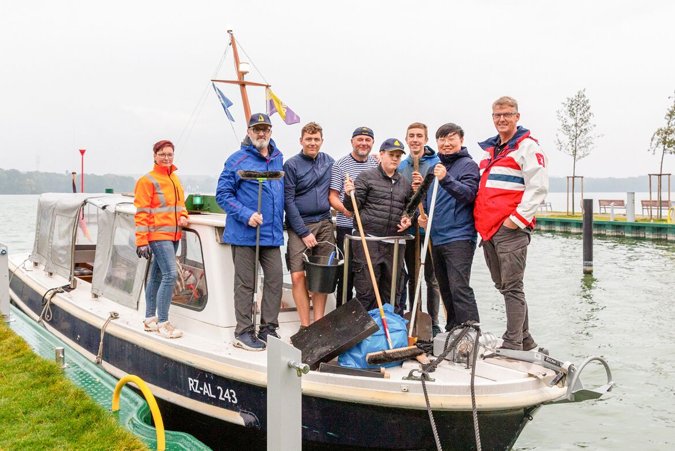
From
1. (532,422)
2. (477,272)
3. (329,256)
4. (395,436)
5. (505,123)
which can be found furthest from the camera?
(477,272)

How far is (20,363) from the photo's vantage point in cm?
606

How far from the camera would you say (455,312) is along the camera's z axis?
5.06m

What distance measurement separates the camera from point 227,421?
4.44m

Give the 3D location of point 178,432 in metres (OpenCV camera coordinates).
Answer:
(-1.12, 1.46, 4.24)

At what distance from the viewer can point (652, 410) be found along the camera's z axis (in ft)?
25.0

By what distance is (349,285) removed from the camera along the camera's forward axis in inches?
208

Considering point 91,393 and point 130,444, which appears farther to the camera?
point 91,393

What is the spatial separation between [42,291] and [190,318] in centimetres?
356

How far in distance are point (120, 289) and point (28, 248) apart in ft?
78.0

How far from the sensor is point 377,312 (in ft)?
14.7

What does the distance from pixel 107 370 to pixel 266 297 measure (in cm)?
208

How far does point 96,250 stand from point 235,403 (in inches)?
117

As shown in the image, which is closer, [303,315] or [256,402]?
[256,402]

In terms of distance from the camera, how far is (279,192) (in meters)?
4.89

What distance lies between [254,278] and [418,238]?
1412mm

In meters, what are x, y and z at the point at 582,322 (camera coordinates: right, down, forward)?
(5.24, 2.08, 12.78)

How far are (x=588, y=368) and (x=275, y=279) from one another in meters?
6.51

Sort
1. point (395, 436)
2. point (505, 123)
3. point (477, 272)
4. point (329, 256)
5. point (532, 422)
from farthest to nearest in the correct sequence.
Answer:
point (477, 272)
point (532, 422)
point (329, 256)
point (505, 123)
point (395, 436)

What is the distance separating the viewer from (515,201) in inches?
173

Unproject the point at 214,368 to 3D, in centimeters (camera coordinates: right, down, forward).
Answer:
(-89, 104, 435)

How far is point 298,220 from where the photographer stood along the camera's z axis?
5.13 metres
